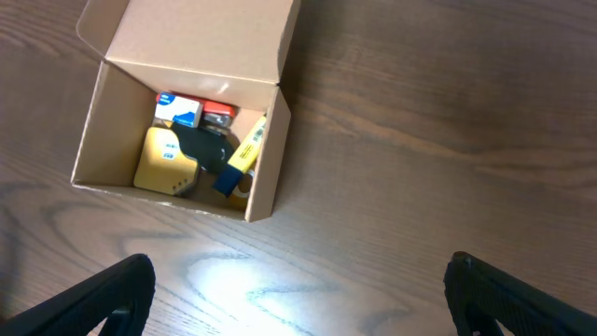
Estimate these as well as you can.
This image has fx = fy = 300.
the container near (110, 118)–the spot at pixel (352, 33) distance = 31.0 centimetres
range to the spot at pixel (352, 33) = 39.1 centimetres
the spot at pixel (492, 95) depth value = 36.1 centimetres
estimated depth of the spot at pixel (553, 57) = 35.7 centimetres
the container near (110, 118) z-depth = 33.7 centimetres
the spot at pixel (378, 265) depth value = 35.4 centimetres
